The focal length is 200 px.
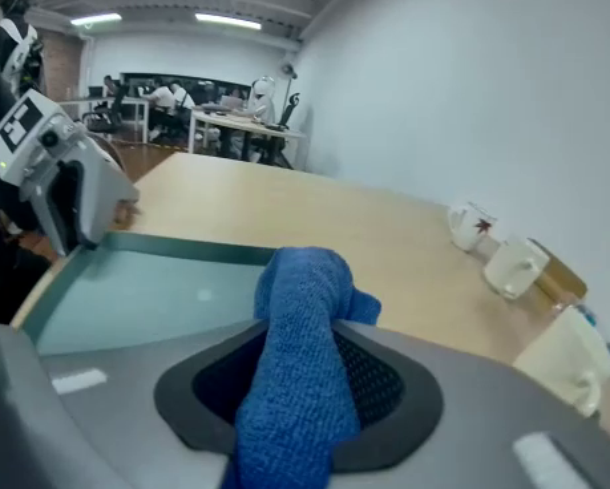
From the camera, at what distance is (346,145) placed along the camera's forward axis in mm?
1568

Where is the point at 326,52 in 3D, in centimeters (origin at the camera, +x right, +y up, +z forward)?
(28.5, 248.9, 192.8)

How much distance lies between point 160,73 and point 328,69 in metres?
3.624

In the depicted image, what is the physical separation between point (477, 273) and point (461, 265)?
0.038 metres

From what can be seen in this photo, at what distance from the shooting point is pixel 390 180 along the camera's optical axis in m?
1.117

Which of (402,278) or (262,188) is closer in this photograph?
(402,278)

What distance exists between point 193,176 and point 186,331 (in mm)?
287

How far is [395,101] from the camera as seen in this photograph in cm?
103.0

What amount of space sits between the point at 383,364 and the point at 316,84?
2.990 m

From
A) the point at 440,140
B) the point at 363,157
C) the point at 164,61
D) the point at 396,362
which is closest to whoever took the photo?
the point at 396,362

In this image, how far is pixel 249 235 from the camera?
0.230 m

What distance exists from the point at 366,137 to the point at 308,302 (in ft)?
5.041

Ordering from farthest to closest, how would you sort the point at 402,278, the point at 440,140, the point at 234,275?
the point at 440,140, the point at 402,278, the point at 234,275

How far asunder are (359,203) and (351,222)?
105mm

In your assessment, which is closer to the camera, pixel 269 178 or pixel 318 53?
pixel 269 178

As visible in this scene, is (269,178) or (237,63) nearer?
(269,178)

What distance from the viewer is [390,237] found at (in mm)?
333

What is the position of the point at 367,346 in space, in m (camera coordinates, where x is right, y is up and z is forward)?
(0.026, -0.043, 0.079)

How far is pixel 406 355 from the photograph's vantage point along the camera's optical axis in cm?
6.9

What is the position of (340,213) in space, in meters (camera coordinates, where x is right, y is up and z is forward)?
(0.065, 0.056, 0.355)

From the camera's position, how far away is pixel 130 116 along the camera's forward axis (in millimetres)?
2444

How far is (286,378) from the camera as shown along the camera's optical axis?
0.217ft

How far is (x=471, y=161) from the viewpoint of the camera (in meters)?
0.651
